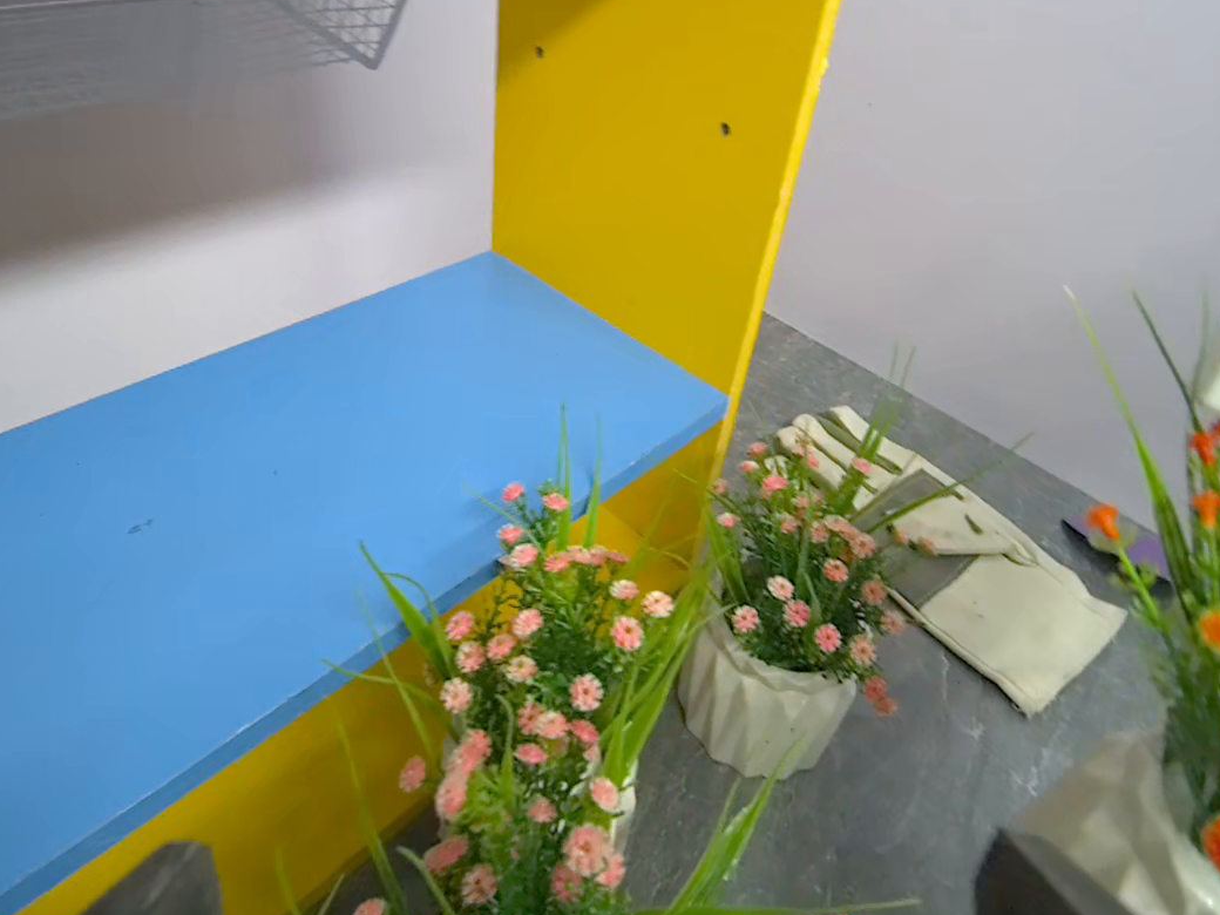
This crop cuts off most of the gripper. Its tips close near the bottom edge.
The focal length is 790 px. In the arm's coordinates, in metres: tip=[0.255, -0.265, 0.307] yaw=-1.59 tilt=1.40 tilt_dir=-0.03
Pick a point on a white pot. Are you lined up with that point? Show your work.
White pot: at (766, 716)
Where the gripper would land if lowered straight down: below the picture
Gap right in the picture ≈ 0.111 m
Gap up in the picture ≈ 0.194 m
Picture right, in the arm's axes = (cos(yaw), sin(yaw)) = (cos(-1.59), sin(-1.59)) = (-0.019, -1.000)
Picture up, in the arm's axes = (-sin(yaw), cos(yaw)) = (1.000, -0.019)
Move = gap right · picture right + gap up · picture up = 0.111 · (-0.019, -1.000) + 0.194 · (1.000, -0.019) = (0.192, -0.115) m
Goal = tip + move = (0.255, -0.265) + (0.192, -0.115) = (0.447, -0.380) m
Distance to move = √(0.192² + (-0.115)²) = 0.224 m
Lined up (within 0.02 m)? 0.224 ≥ 0.02, so no
